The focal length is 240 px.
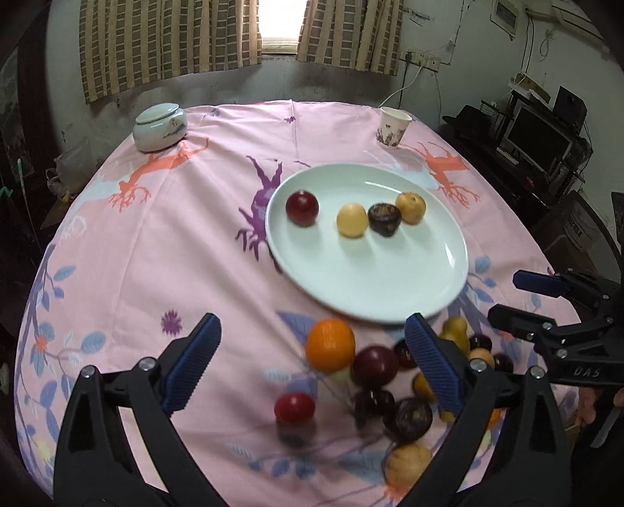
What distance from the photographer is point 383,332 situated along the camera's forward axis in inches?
8.69

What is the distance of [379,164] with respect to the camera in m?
0.426

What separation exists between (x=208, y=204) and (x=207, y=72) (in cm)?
95.9

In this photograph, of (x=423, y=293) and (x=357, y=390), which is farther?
(x=423, y=293)

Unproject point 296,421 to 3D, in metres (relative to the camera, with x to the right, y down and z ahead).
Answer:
(-0.012, 0.130, 0.145)

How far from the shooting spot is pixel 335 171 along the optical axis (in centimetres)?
34.5

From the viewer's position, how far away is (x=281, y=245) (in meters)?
0.254

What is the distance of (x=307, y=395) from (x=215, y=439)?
0.294ft

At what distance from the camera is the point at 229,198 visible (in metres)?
0.312

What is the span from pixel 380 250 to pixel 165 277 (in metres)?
0.255

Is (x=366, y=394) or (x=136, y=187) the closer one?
(x=366, y=394)

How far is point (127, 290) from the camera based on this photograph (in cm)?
21.3

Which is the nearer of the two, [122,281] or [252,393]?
[252,393]

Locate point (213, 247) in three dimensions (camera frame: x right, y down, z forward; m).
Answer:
(-0.114, 0.000, 0.263)

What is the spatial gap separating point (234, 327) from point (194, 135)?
1.499ft

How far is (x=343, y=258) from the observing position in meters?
0.269

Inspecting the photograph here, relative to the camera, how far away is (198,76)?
0.808m
